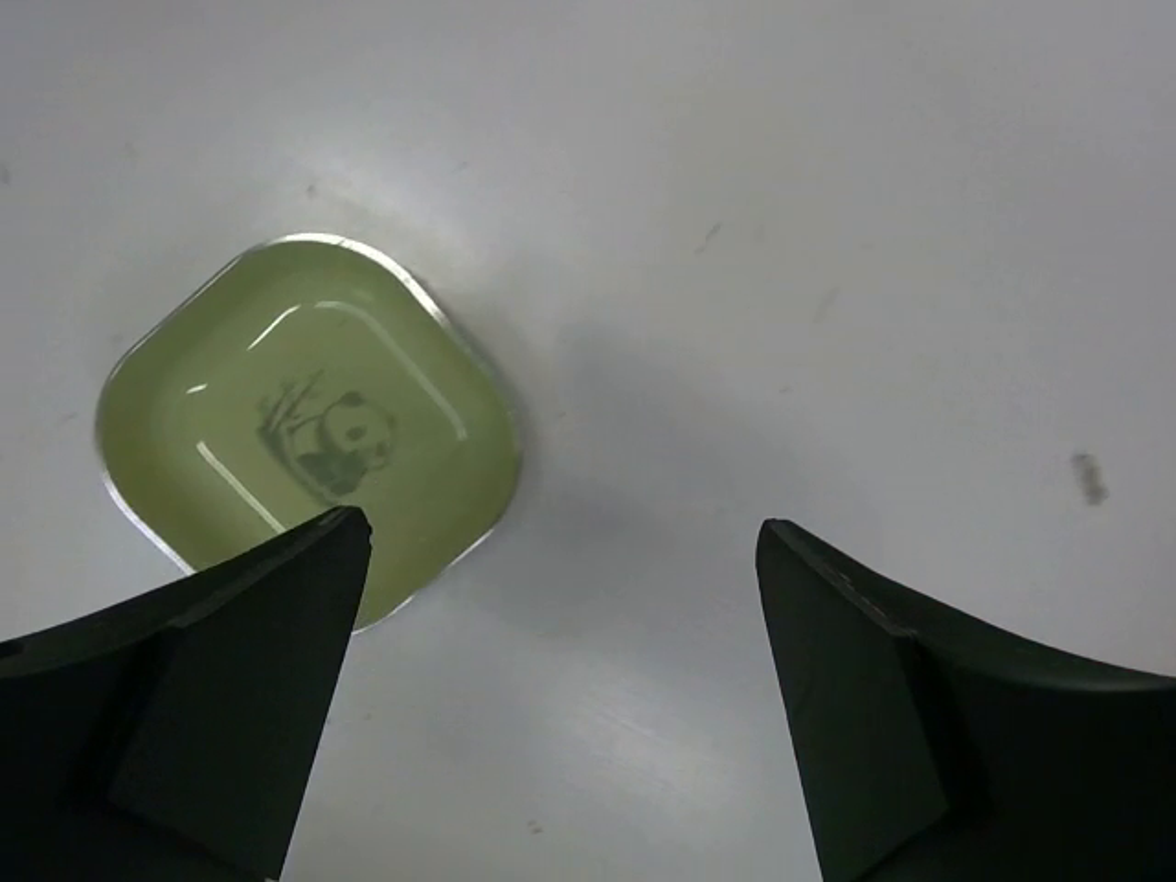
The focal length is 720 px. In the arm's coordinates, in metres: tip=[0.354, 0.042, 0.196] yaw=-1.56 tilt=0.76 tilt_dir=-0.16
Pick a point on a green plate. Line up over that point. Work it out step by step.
Green plate: pixel (304, 432)
Going straight down, the gripper lands at: (515, 436)
Error right in the picture ~ -0.090 m
Error up in the picture ~ 0.000 m
Picture right, in the arm's axes = (cos(yaw), sin(yaw)) = (cos(-1.56), sin(-1.56)) = (0.011, -1.000)
Picture up, in the arm's axes = (-sin(yaw), cos(yaw)) = (1.000, 0.011)
Move = error right * picture right + error up * picture up = -0.090 * (0.011, -1.000) + 0.000 * (1.000, 0.011) = (-0.001, 0.090) m
Goal = tip + move = (0.354, 0.042) + (-0.001, 0.090) = (0.353, 0.132) m
Length of the move = sqrt((-0.001)**2 + 0.090**2) = 0.090 m
Lined up already (within 0.02 m)? 0.090 >= 0.02, so no
